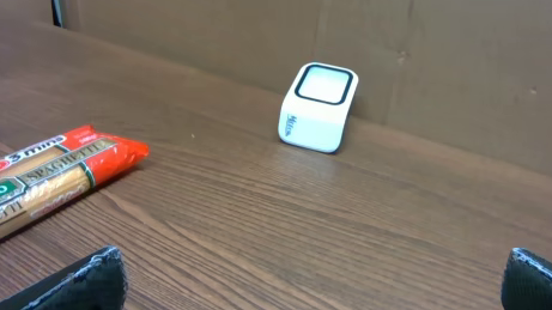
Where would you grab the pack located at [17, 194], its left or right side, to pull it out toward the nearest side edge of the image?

Left.

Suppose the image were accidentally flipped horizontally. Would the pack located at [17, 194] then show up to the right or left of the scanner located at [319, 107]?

Right.

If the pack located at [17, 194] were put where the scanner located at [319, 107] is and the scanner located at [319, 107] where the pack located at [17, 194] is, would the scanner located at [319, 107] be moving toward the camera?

Yes.

